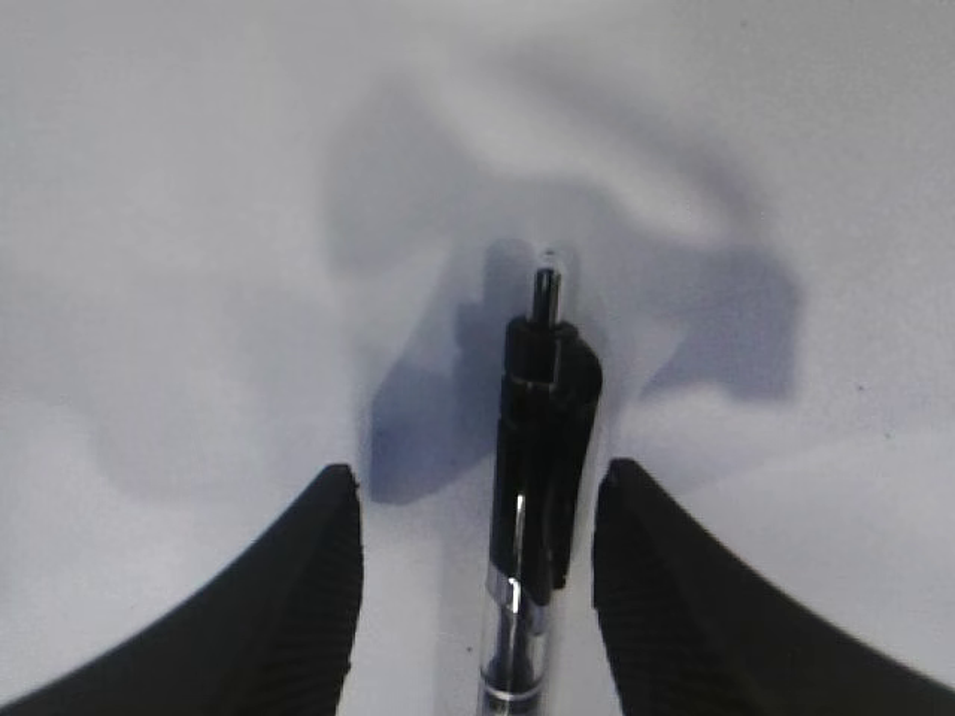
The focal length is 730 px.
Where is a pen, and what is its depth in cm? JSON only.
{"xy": [552, 379], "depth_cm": 11.5}
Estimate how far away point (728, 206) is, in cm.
11.4
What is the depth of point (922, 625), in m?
0.135
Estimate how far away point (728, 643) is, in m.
0.069
